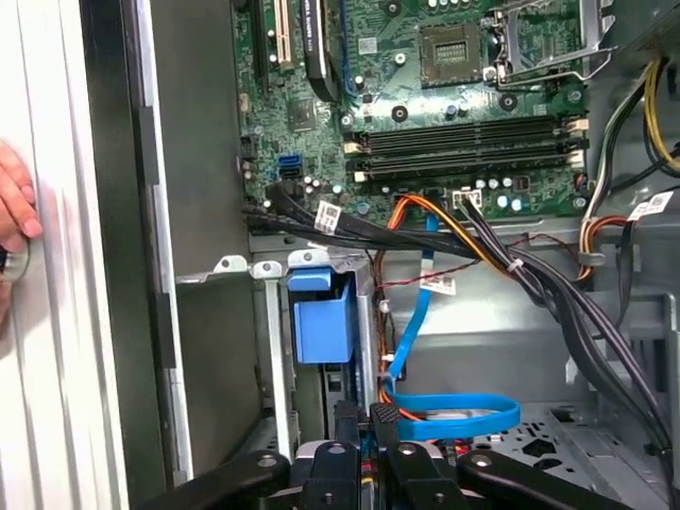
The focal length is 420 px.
If you stretched a string from the surface at (x=243, y=335) straight to the surface at (x=540, y=389), how long would it be? Answer in cm.
22.5 centimetres.
Distance of the surface at (x=489, y=408) from the lens? Answer in cm.
20.2 centimetres.
What's the depth to the surface at (x=483, y=94)? Answer in cm.
29.3 centimetres.
Could you estimate how far the surface at (x=330, y=150) is from the camera? Answer in cm.
31.1 centimetres.
